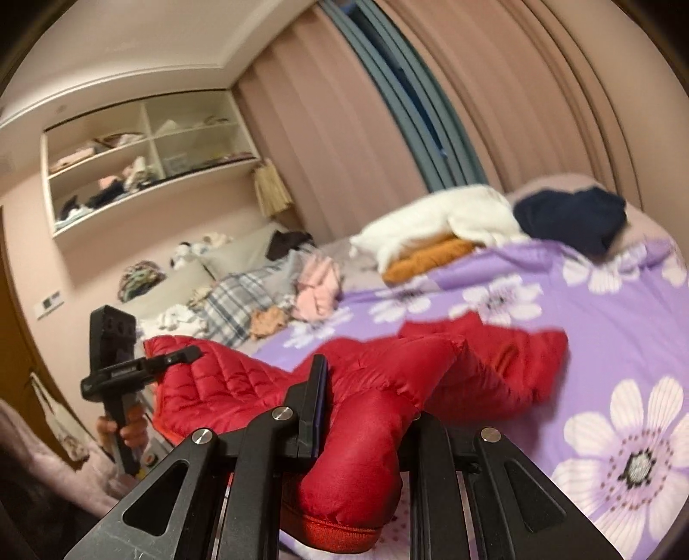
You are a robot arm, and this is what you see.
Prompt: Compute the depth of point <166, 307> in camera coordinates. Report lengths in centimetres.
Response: approximately 105.3 cm

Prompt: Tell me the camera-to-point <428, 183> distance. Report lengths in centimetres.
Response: approximately 138.5 cm

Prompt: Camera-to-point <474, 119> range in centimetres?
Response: approximately 108.6 cm

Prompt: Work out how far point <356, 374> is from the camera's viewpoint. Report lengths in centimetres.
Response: approximately 10.6 cm

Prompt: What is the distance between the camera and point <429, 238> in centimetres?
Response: approximately 68.2 cm

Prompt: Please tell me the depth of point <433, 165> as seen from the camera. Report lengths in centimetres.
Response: approximately 132.7 cm

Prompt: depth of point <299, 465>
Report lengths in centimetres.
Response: approximately 7.4 cm

